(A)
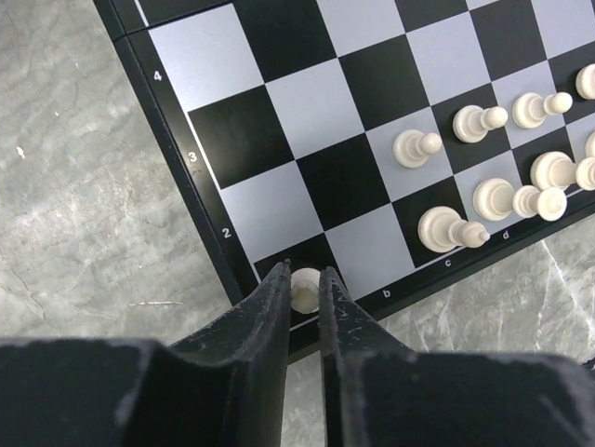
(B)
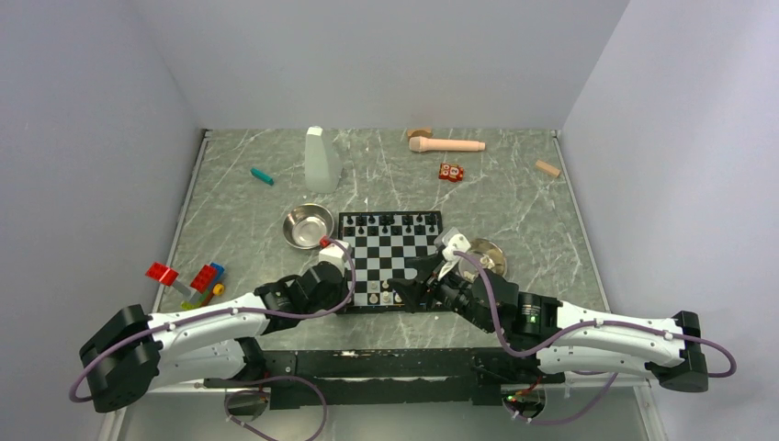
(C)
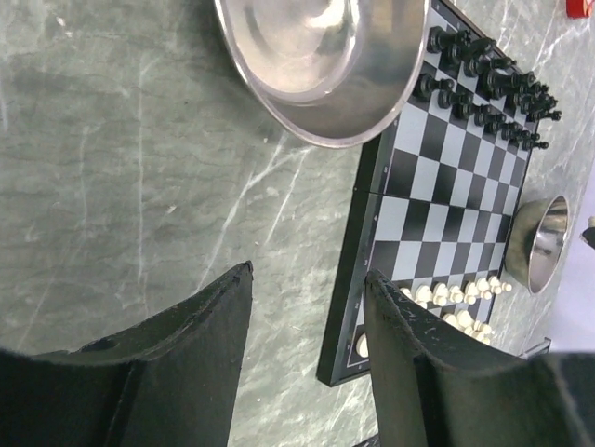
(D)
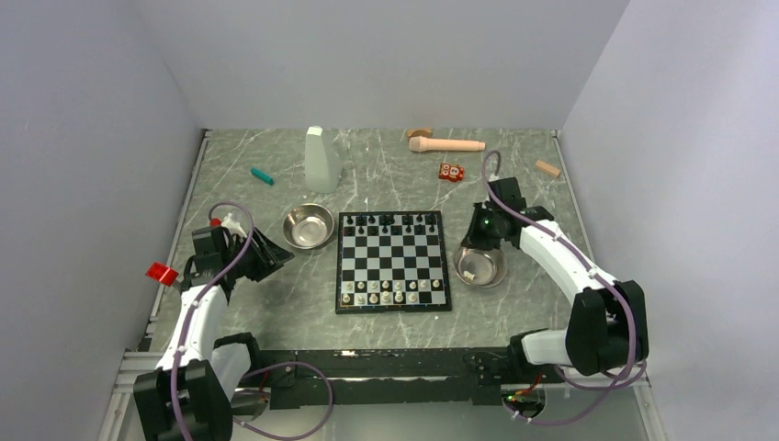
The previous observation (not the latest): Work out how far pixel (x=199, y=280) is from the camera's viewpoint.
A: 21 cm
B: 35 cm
A
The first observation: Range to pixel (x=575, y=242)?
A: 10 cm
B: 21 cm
B
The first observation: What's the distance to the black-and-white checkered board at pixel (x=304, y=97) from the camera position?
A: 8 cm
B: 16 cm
B
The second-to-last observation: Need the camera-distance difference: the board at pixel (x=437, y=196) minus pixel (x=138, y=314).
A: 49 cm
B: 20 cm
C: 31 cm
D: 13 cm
D
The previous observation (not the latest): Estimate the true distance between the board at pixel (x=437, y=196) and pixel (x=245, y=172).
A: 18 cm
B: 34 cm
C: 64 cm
A
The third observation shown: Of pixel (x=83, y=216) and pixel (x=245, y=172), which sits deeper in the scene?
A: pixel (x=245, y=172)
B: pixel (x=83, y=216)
A
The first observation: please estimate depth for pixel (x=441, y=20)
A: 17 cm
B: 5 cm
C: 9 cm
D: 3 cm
A
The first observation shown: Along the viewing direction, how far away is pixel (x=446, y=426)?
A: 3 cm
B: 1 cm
A
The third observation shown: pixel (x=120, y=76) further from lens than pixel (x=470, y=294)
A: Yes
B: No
B
